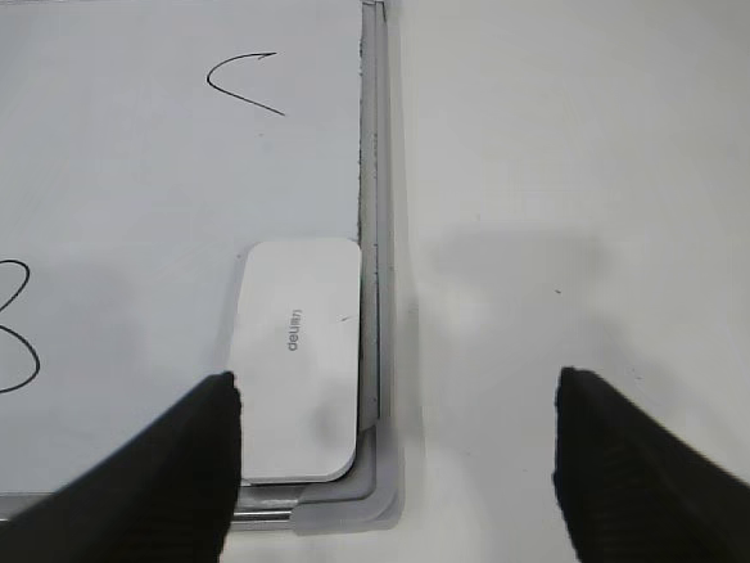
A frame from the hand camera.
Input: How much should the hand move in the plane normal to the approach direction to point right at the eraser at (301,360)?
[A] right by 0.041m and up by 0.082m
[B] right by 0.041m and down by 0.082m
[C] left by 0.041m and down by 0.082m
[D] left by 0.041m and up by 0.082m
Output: C
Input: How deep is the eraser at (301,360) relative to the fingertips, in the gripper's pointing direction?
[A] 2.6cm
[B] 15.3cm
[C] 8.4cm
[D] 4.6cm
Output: B
